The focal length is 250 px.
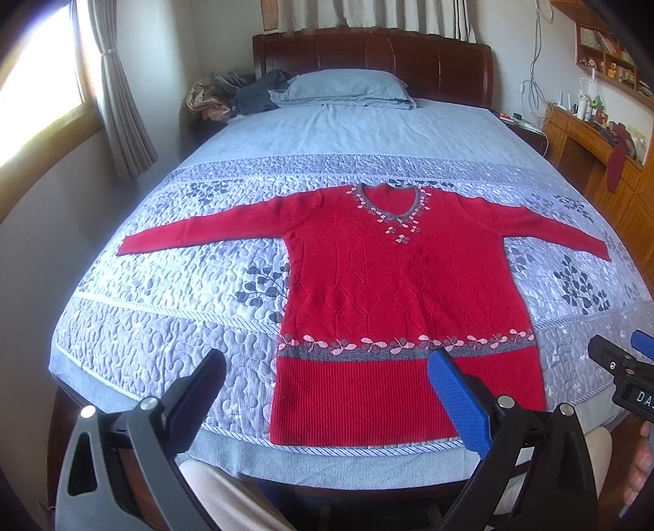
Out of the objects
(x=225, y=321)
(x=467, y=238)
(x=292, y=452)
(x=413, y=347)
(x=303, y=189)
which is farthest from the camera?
(x=303, y=189)

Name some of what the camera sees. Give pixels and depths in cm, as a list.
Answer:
- sweater (388, 285): 39.4 cm

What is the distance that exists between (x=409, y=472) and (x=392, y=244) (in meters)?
0.384

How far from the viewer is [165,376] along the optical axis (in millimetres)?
291

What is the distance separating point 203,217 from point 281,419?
0.506m

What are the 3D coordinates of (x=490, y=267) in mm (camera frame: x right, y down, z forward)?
(313, -19, 405)

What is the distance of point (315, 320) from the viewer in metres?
0.355

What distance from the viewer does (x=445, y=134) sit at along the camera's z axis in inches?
34.99

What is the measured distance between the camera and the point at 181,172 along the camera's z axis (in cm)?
78.8

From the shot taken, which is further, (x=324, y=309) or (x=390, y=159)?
(x=390, y=159)

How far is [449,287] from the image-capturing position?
38.7 cm

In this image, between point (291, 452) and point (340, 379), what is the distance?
0.116m

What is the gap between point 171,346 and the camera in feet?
1.056

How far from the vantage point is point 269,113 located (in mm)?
1189

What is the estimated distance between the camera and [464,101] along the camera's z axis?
1340 mm

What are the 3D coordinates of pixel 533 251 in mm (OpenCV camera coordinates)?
(462, -58, 416)

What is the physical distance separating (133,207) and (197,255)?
1.164 meters

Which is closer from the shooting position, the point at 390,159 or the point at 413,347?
the point at 413,347
